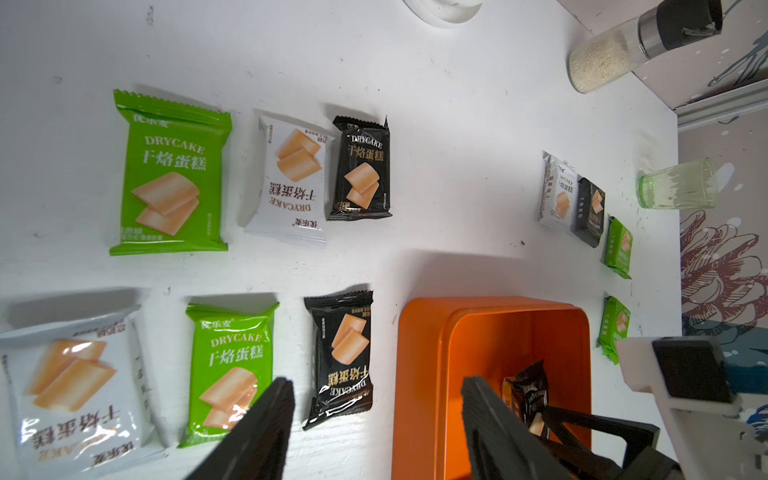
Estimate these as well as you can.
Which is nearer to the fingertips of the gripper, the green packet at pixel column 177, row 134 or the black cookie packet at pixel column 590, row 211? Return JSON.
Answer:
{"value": "green packet"}
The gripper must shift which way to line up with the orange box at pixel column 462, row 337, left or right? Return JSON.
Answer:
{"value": "right"}
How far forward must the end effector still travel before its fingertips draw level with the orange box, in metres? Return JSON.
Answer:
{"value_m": 0.130}
